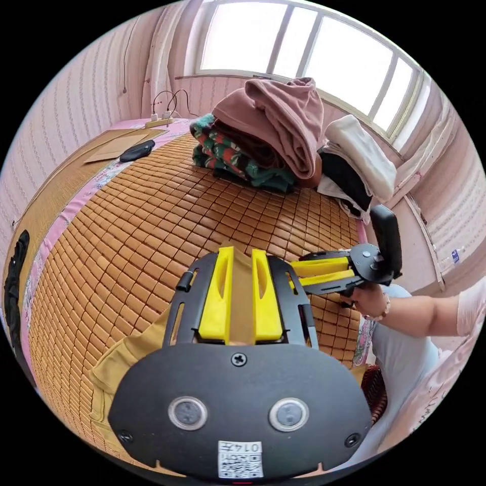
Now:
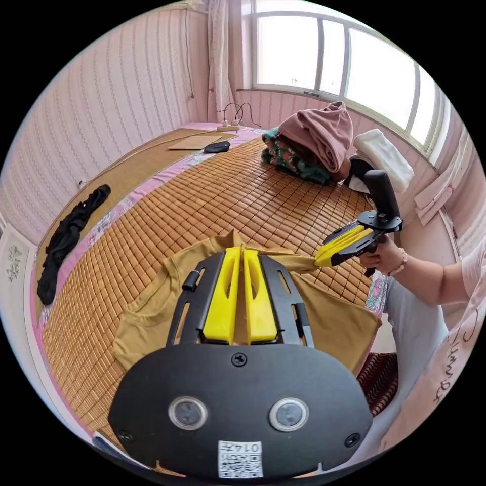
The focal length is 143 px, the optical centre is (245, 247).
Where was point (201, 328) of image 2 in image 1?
on the gripper
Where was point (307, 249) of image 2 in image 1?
hidden
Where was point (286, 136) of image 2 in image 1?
[227, 124]
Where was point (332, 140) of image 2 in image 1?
[303, 128]
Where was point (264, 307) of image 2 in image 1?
moved
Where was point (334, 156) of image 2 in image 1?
[308, 153]
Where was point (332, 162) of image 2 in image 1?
[303, 164]
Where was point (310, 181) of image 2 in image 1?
[265, 190]
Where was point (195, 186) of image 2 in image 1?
[98, 227]
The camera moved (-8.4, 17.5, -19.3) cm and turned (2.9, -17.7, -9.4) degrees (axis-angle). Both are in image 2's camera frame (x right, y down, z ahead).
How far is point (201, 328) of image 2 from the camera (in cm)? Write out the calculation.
Same point in image 1: it moves with the camera, so can't triangulate
Estimated depth: about 6.2 cm
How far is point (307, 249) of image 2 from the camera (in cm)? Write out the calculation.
Same point in image 1: hidden, so can't triangulate
Estimated depth: about 41.0 cm
